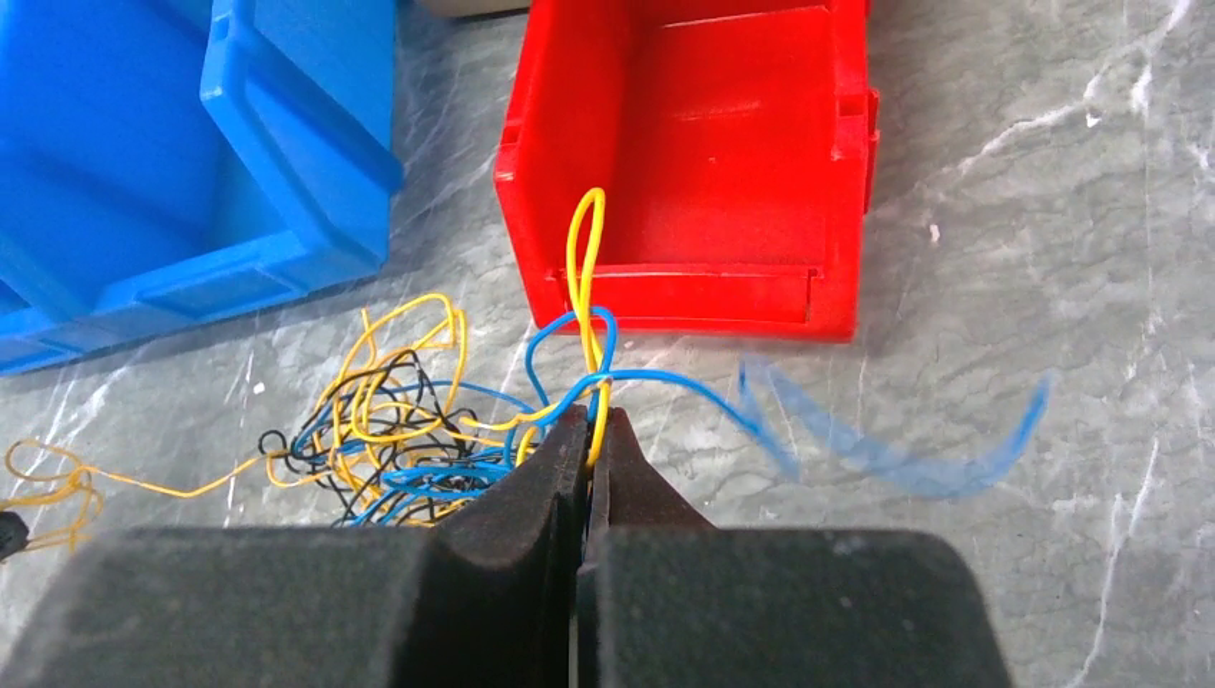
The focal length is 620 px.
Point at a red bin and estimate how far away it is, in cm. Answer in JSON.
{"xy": [694, 103], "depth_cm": 29.1}
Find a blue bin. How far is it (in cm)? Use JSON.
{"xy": [199, 168], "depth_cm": 37.0}
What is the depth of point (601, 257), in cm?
28.2
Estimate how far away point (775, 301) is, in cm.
21.4
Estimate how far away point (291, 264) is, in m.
0.272
